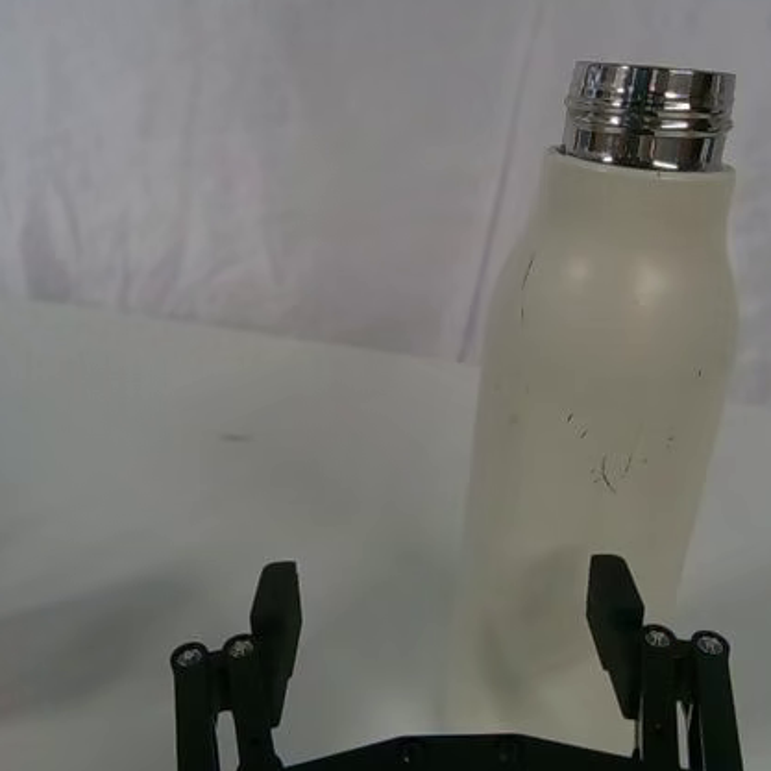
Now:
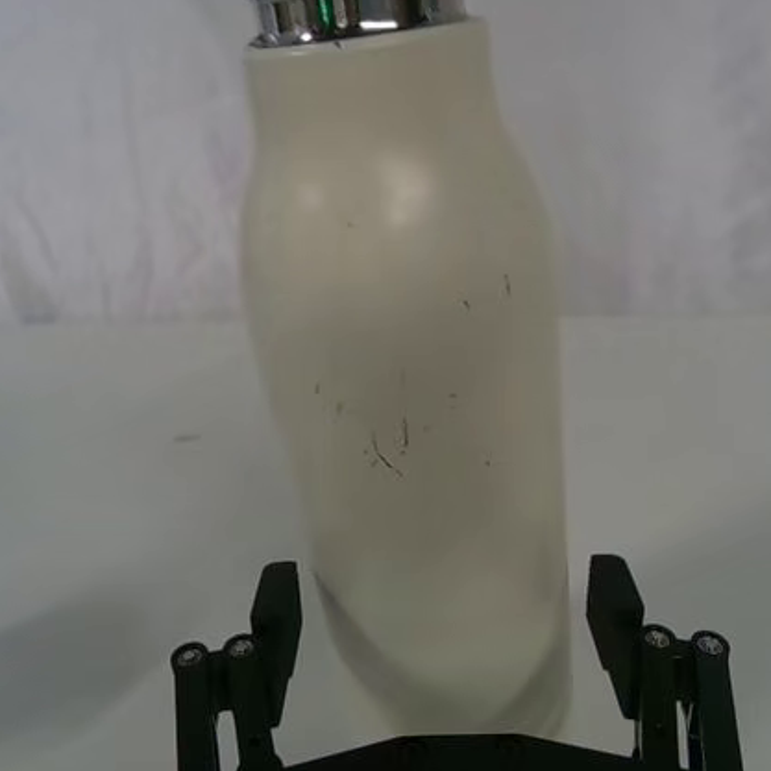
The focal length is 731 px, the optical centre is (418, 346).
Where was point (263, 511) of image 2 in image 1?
[312, 514]
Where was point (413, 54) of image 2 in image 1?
[691, 191]
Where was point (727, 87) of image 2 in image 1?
[743, 203]
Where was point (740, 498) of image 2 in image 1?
[736, 559]
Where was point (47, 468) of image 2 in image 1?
[89, 446]
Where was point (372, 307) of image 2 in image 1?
[623, 365]
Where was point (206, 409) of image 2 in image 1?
[240, 412]
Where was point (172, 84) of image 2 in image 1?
[242, 102]
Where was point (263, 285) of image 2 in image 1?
[529, 333]
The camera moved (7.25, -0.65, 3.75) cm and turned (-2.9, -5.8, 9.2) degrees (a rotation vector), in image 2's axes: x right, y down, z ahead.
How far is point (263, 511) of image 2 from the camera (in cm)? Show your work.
In image 1: (312, 514)
Lens distortion: small
With the camera's turn undone = (312, 514) rotated by (2.9, 5.8, -9.2) degrees = (412, 483)
Parallax in x = 412 - 263 = 149 px
Pixels from centre = 412 - 418 = -6 px
Depth = (focal length · move right - pixels from centre · move ahead) / parallax = (731 · 7.25 - (-6) · 3.75) / 149 = (5299.75 - (-22.5)) / 149 = 5322.25 / 149 = 35.7 cm
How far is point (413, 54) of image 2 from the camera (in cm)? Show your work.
In image 1: (691, 191)
Lens distortion: small
With the camera's turn undone = (691, 191) rotated by (2.9, 5.8, -9.2) degrees = (750, 94)
Parallax in x = 750 - 413 = 337 px
Pixels from centre = 750 - 418 = 332 px
Depth = (focal length · move right - pixels from centre · move ahead) / parallax = (731 · 7.25 - 332 · 3.75) / 337 = (5299.75 - 1245) / 337 = 4054.75 / 337 = 12.0 cm
